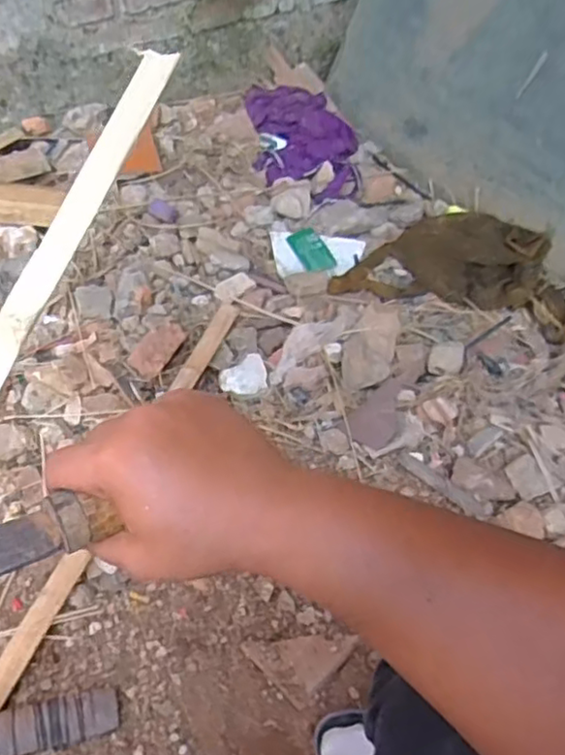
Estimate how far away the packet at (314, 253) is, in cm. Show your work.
Edge pixels: (272, 252), (366, 248)
Real size ≈ 16.3 cm
Size in the image = √((366 − 272)² + (252 − 248)²) = 94 px
Focal length ≈ 660 px
Depth = focal length × real size / size in the image = 660 × 16.3 / 94 = 114.4 cm
